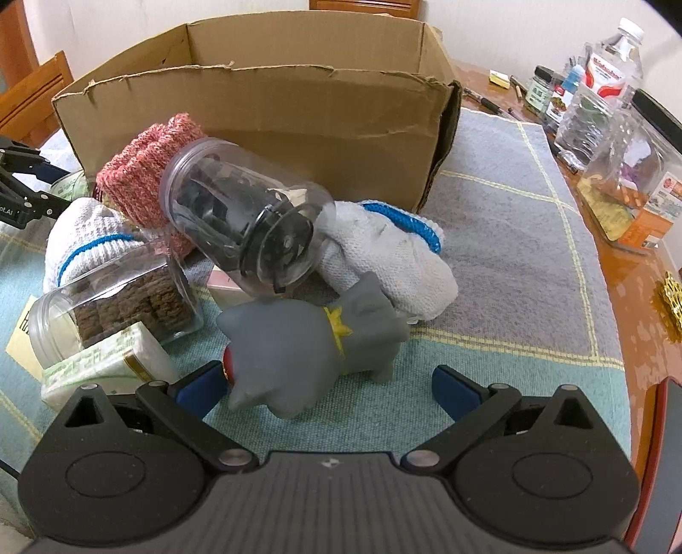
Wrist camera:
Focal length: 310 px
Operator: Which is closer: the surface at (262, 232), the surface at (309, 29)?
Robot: surface at (262, 232)
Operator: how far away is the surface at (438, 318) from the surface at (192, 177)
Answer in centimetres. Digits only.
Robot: 14.4
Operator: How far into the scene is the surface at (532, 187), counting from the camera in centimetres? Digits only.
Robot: 24.1
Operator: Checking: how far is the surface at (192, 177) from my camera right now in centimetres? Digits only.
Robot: 12.5
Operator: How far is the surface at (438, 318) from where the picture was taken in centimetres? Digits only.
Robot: 16.9
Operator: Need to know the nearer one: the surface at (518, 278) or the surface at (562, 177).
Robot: surface at (518, 278)
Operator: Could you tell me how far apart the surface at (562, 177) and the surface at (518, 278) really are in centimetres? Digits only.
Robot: 18.7
